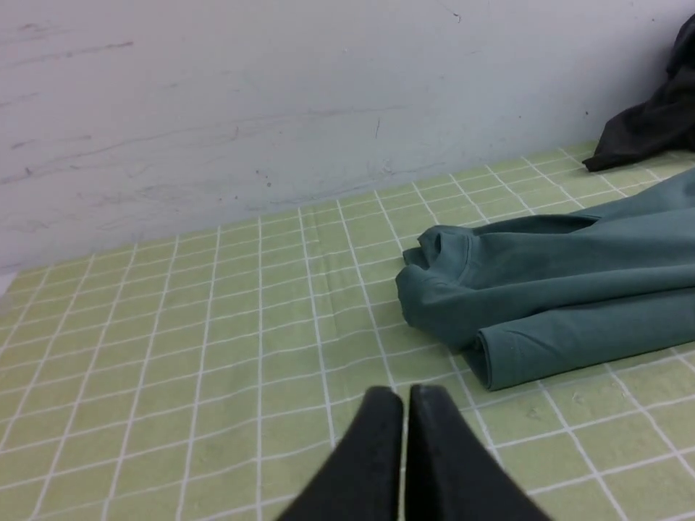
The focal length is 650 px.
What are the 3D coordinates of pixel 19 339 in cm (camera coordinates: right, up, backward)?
(-30.8, -7.4, -64.1)

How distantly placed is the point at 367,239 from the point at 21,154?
387 mm

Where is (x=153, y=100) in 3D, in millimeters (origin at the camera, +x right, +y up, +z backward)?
(-209, 173, -728)

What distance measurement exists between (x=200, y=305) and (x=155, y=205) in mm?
204

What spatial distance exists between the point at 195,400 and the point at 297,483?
0.431ft

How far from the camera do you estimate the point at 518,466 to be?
1.239 feet

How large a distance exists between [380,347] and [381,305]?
2.42 inches

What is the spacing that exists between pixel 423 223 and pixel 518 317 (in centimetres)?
26.0

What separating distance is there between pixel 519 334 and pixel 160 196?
499 millimetres

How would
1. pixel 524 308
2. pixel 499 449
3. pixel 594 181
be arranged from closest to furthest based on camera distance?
1. pixel 499 449
2. pixel 524 308
3. pixel 594 181

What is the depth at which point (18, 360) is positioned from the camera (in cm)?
60.5

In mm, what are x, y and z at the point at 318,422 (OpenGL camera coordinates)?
(-20, -111, -448)

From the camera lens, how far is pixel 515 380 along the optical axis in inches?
16.85

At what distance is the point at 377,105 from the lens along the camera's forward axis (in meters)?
0.76

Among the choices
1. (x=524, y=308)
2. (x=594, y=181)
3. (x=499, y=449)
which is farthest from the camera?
(x=594, y=181)

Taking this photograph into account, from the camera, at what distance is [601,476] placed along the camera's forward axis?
359 mm

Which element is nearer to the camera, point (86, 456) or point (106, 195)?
point (86, 456)

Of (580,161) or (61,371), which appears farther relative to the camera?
(580,161)

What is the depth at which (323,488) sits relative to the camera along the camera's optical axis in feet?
0.27

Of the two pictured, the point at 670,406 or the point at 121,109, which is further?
the point at 121,109

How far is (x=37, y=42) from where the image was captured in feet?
2.25

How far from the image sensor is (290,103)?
74.8cm

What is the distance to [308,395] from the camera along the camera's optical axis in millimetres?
476
